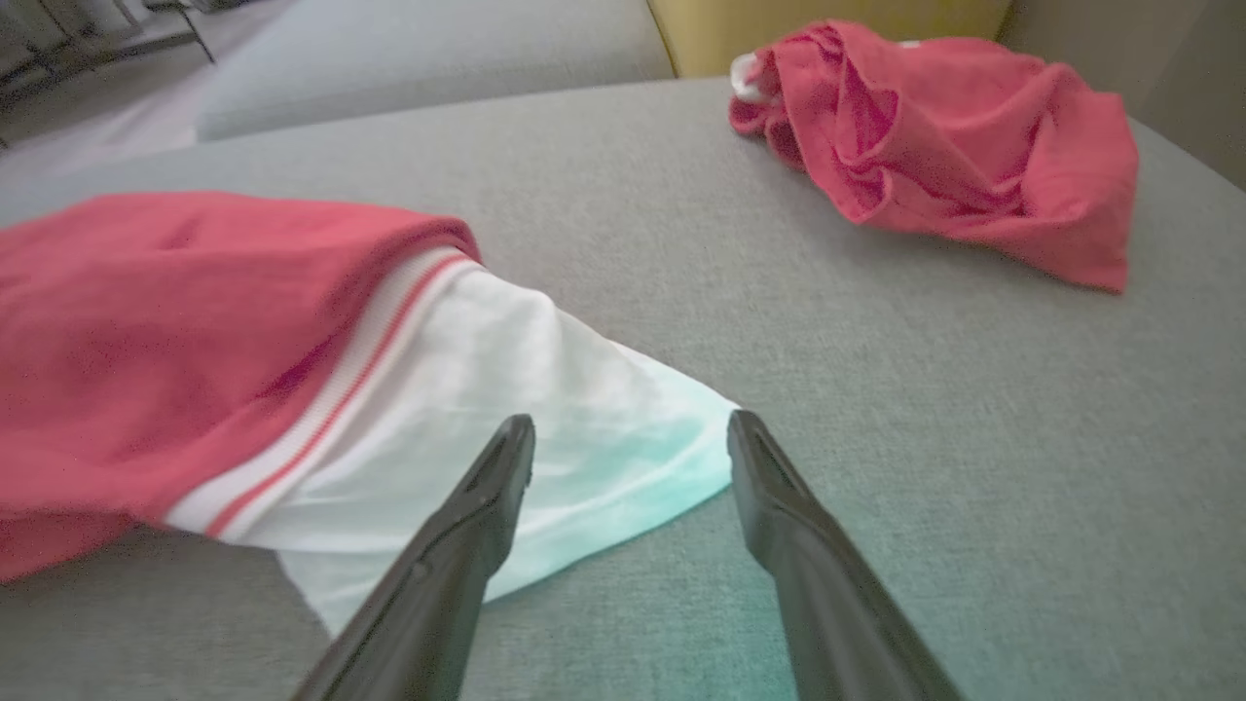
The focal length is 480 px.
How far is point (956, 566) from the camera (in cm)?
13.4
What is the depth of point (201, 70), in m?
1.67
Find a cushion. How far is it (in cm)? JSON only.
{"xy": [1001, 407], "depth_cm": 16.0}
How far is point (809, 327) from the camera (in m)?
0.18
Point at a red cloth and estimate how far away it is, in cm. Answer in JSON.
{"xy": [958, 142], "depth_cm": 18.0}
